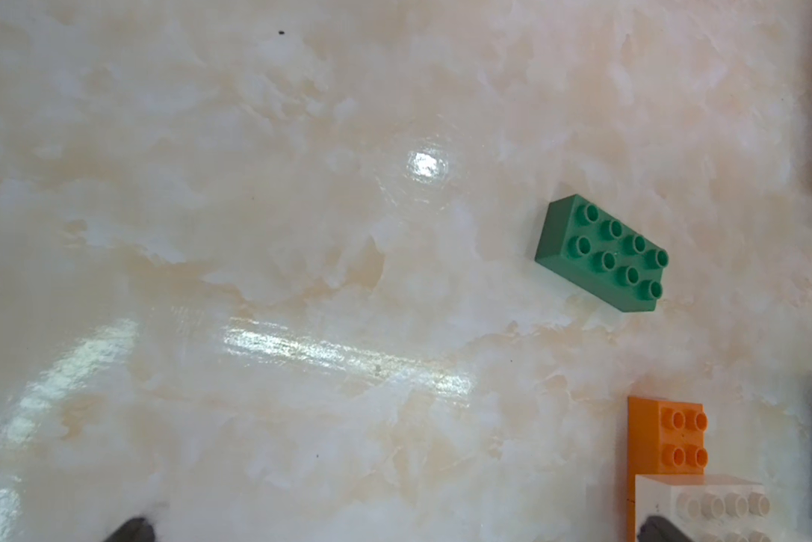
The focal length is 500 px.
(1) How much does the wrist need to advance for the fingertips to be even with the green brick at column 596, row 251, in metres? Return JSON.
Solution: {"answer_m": 0.155}
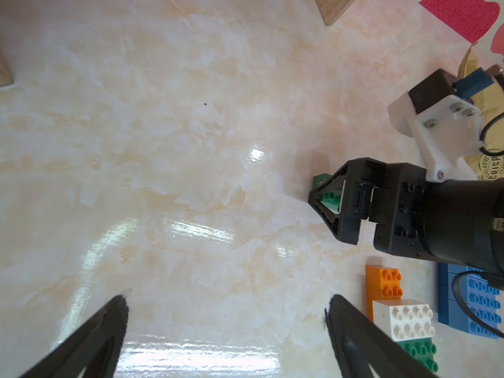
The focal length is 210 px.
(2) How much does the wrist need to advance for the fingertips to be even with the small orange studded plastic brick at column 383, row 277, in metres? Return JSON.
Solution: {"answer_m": 0.111}
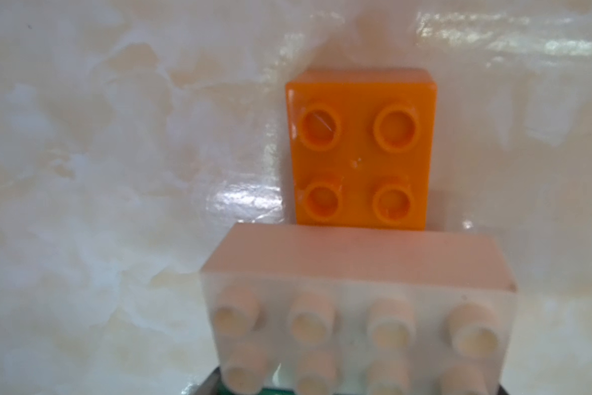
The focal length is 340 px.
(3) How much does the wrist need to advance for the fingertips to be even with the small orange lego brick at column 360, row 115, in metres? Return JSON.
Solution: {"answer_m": 0.006}
